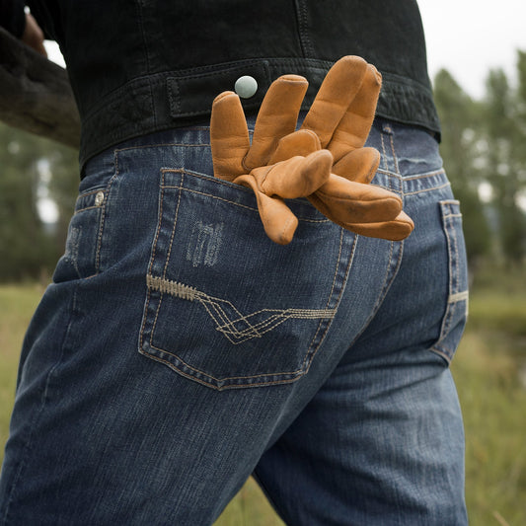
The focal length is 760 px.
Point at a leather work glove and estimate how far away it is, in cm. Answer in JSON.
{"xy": [307, 157], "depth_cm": 53.7}
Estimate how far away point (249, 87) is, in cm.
61.0
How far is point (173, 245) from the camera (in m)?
0.595
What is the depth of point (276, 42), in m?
0.622
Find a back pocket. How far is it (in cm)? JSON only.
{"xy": [238, 286], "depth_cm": 59.3}
